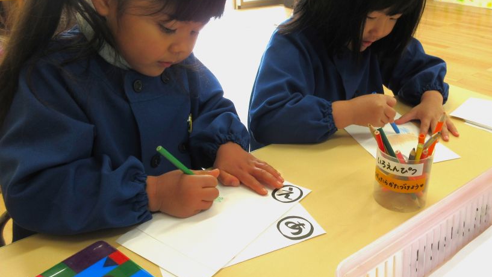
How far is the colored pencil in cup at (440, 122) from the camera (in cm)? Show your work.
Opposite edges: (444, 112), (436, 132)
True size across the line of sight ≈ 3.3 cm
Size in the image = sqrt((444 - 436)^2 + (132 - 112)^2) = 22 px
Focal length ≈ 420 px
Depth = focal length * true size / size in the image = 420 * 3.3 / 22 = 63.0 cm
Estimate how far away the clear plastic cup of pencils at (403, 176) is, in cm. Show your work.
Opposite edges: (405, 159), (396, 211)
True size across the line of sight ≈ 7.4 cm
Size in the image = sqrt((405 - 396)^2 + (211 - 159)^2) = 53 px
Depth = focal length * true size / size in the image = 420 * 7.4 / 53 = 58.6 cm
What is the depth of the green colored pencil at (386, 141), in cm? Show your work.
Opposite edges: (378, 128), (393, 157)
True size across the line of sight ≈ 4.7 cm
Size in the image = sqrt((393 - 378)^2 + (157 - 128)^2) = 33 px
Depth = focal length * true size / size in the image = 420 * 4.7 / 33 = 59.8 cm
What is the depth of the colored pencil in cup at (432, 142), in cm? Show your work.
Opposite edges: (422, 150), (441, 132)
True size across the line of sight ≈ 3.5 cm
Size in the image = sqrt((441 - 422)^2 + (150 - 132)^2) = 26 px
Depth = focal length * true size / size in the image = 420 * 3.5 / 26 = 56.5 cm
